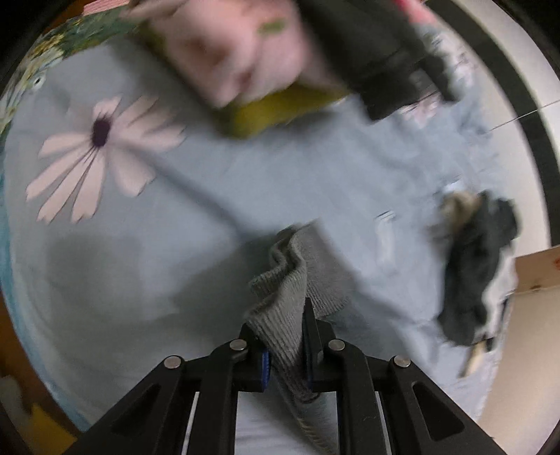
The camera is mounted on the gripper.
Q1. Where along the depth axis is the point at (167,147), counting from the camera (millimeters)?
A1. 153mm.

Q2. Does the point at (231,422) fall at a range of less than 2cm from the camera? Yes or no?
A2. No.

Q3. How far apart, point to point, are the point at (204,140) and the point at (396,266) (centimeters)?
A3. 27.2cm.

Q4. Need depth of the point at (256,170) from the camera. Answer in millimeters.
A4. 190mm.

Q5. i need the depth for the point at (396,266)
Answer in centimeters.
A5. 26.0cm.

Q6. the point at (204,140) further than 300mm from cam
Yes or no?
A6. No.

